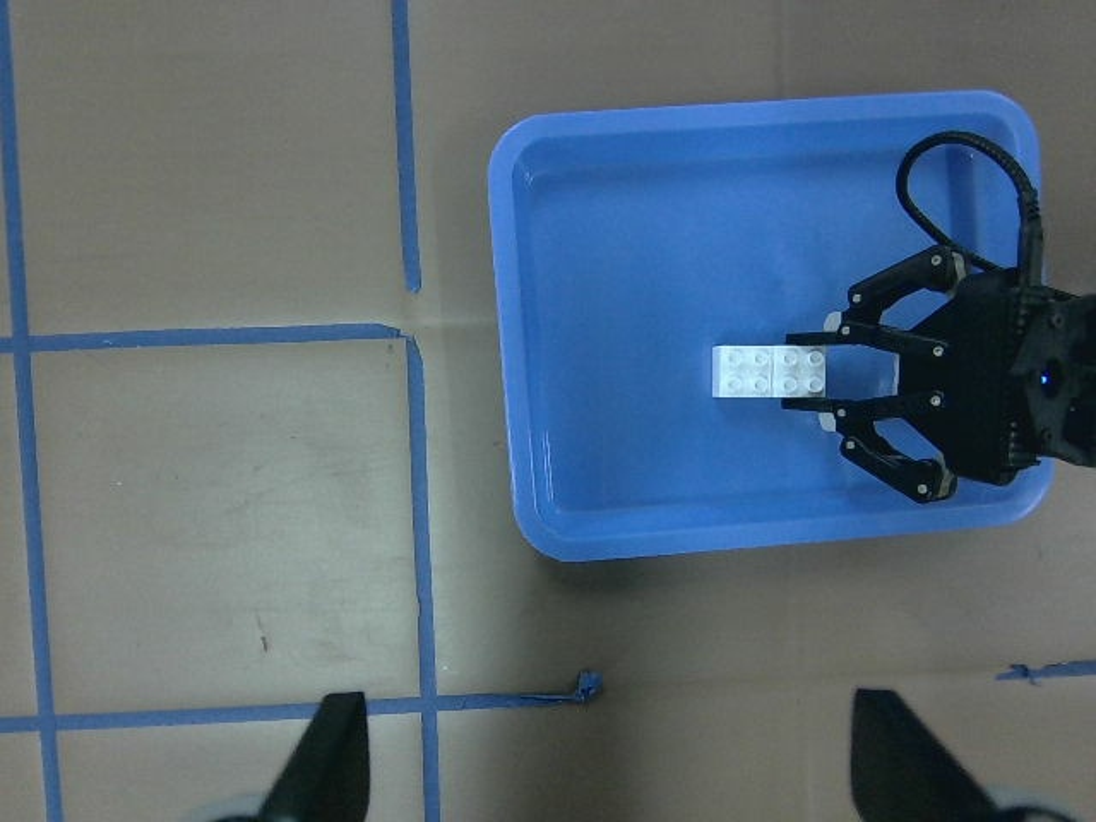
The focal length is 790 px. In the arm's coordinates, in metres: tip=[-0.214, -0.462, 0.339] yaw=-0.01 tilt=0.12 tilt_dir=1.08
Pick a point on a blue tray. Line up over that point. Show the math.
Blue tray: pixel (663, 235)
Spot straight below the gripper: (548, 503)
Gap right in the picture ≈ 0.075 m
Gap up in the picture ≈ 0.167 m
Picture right, in the arm's axes = (cos(yaw), sin(yaw)) = (cos(-0.01), sin(-0.01)) = (1.000, -0.010)
Picture up, in the arm's axes = (-sin(yaw), cos(yaw)) = (0.010, 1.000)
Move = gap right × picture right + gap up × picture up = 0.075 × (1.000, -0.010) + 0.167 × (0.010, 1.000) = (0.077, 0.166) m
Target = tip + move = (-0.214, -0.462) + (0.077, 0.166) = (-0.137, -0.296) m
Distance to move = √(0.077² + 0.166²) = 0.183 m
Already lined up (within 0.02 m)? 0.183 ≥ 0.02, so no
